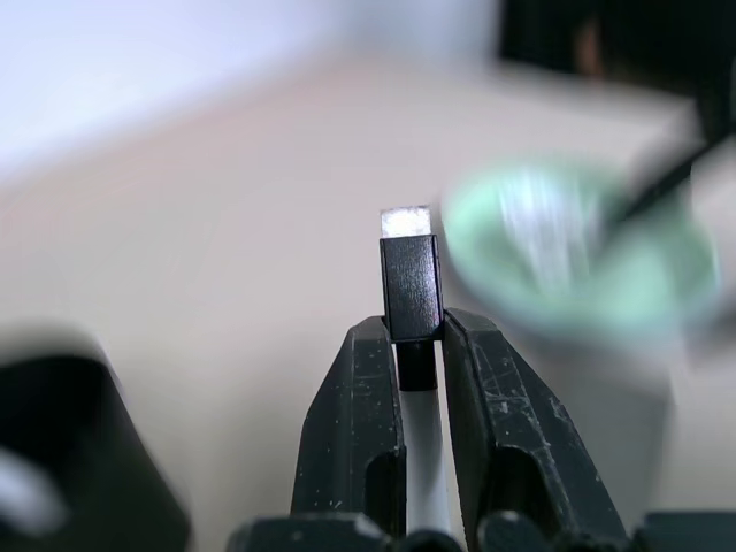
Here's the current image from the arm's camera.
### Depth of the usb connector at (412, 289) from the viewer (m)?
0.103 m.

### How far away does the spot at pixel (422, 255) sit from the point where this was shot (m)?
0.105 m.

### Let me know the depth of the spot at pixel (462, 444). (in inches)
3.0 in.

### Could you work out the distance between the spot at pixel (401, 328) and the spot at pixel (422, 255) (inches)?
0.7 in.

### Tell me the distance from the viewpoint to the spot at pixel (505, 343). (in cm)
8.1 cm.

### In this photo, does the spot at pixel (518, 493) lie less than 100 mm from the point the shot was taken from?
Yes.

